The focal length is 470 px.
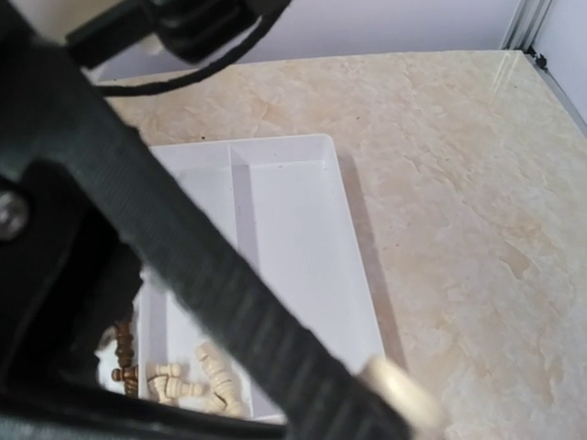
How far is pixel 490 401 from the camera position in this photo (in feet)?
1.163

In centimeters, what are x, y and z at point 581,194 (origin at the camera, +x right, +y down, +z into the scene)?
(33.5, -2.9, 48.2)

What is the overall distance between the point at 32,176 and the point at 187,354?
1.087 ft

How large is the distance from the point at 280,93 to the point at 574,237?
37.0 centimetres

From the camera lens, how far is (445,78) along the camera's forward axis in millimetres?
585

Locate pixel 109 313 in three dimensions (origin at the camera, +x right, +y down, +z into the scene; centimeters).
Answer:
(-3.8, 2.0, 9.5)

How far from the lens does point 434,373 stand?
368 millimetres

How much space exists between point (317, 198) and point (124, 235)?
405 mm

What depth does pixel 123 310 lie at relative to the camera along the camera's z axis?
0.101 m

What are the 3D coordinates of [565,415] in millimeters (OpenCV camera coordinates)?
(235, 166, 346)

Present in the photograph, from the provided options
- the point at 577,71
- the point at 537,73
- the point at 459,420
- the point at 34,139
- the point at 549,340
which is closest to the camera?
the point at 34,139

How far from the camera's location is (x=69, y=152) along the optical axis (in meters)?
0.061

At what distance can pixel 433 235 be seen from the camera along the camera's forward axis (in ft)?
1.460

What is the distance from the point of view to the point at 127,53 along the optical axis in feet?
1.818

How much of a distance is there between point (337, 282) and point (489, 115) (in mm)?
309

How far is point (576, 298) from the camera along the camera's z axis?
0.409m

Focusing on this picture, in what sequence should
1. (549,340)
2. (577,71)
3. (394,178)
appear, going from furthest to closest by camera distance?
(577,71), (394,178), (549,340)

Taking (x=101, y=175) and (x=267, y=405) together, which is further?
(x=267, y=405)

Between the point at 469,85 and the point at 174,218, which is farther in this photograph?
the point at 469,85

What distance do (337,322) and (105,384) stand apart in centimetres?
19.8

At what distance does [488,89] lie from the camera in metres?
0.579

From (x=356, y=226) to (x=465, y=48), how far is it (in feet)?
1.406
